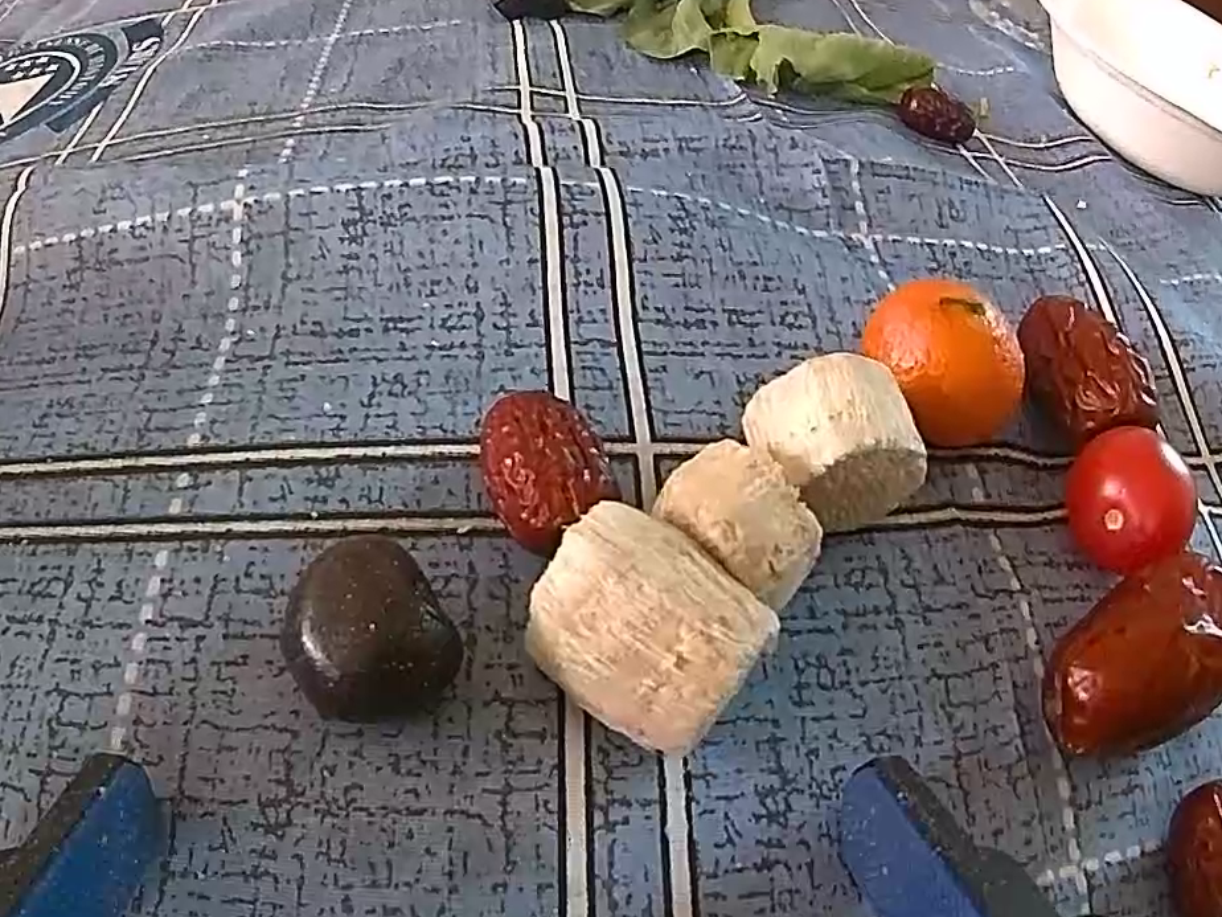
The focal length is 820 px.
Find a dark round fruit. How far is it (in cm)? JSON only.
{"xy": [369, 637], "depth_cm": 11.0}
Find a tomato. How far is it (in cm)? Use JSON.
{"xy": [1126, 492], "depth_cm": 11.9}
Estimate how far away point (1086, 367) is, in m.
0.14
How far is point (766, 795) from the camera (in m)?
0.11
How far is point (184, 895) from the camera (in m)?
0.10
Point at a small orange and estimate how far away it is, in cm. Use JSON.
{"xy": [956, 361], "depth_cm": 13.4}
